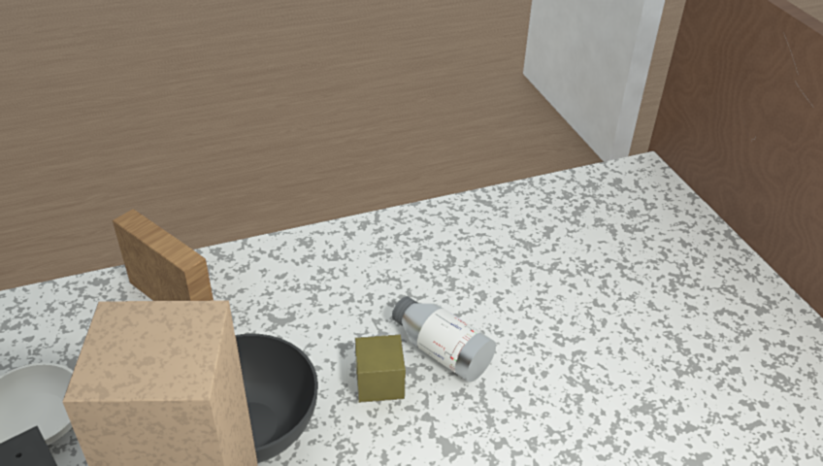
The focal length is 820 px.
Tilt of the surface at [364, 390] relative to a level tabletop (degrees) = 90 deg
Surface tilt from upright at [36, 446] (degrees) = 90 deg
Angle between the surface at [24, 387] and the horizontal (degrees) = 32 deg
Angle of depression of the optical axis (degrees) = 41 deg
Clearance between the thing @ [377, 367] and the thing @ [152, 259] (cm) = 16cm
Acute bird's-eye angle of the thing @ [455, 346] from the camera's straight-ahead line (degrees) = 50 deg
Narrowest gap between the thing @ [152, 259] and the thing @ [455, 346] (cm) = 19cm
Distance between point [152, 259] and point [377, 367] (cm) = 26cm
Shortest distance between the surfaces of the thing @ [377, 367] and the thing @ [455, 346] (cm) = 2cm
